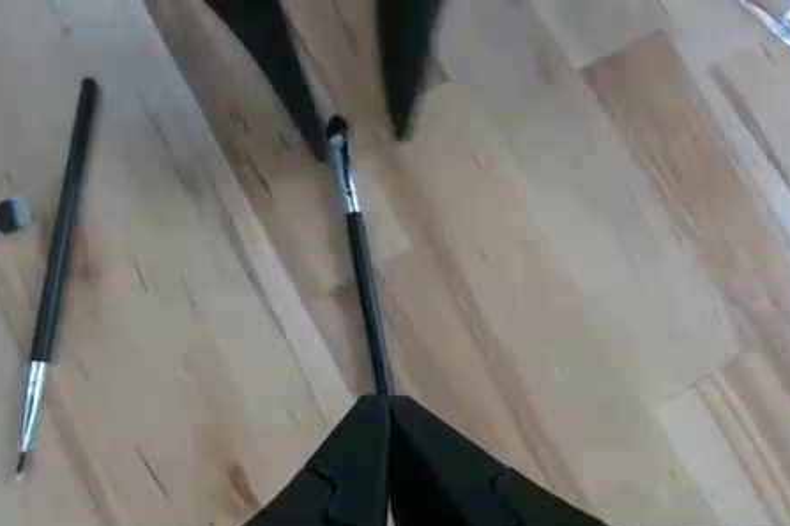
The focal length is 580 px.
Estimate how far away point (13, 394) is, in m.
0.194
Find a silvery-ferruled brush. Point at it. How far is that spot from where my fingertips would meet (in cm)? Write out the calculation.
Where the fingertips would meet: pixel (393, 417), depth ≈ 10.9 cm
Silvery-ferruled brush: pixel (87, 99), depth ≈ 20.9 cm
Forward = object depth - fingertip depth = 20.9 - 10.9 = 10.0 cm
Right of the fingertips ≈ -10.2 cm
Down from the fingertips ≈ -9.9 cm
Total distance = √(forward² + right² + down²) = √(10.0² + (-10.2)² + (-9.9)²) = 17.4 cm
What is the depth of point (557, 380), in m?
0.196
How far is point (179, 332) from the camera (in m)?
0.198
